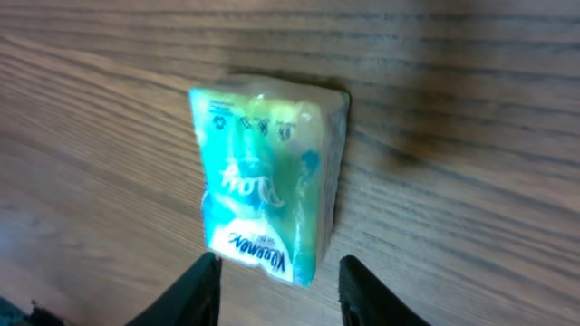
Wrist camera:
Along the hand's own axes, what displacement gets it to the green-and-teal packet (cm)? 0.5 centimeters left, 4.7 centimeters up and 0.8 centimeters forward
